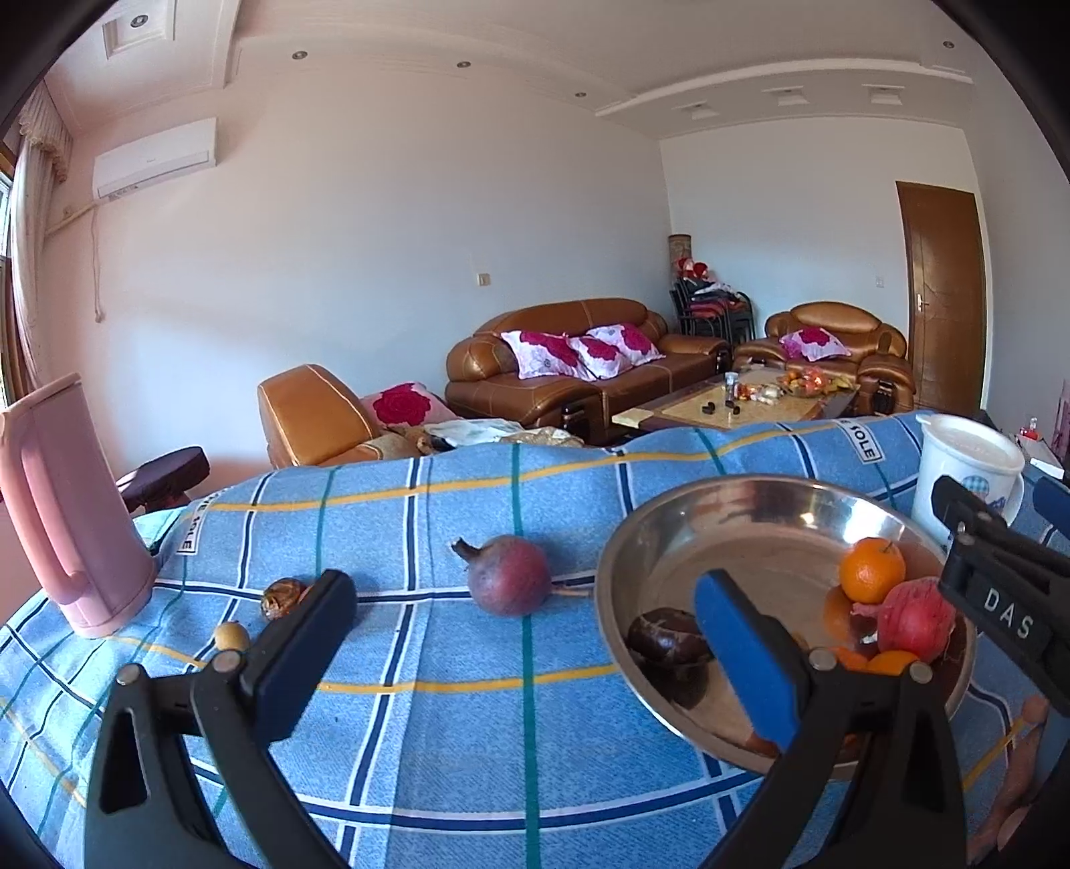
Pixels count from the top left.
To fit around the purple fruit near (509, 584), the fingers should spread 4.8 cm.
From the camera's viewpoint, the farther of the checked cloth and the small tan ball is the small tan ball.
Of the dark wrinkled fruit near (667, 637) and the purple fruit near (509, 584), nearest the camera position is the dark wrinkled fruit.
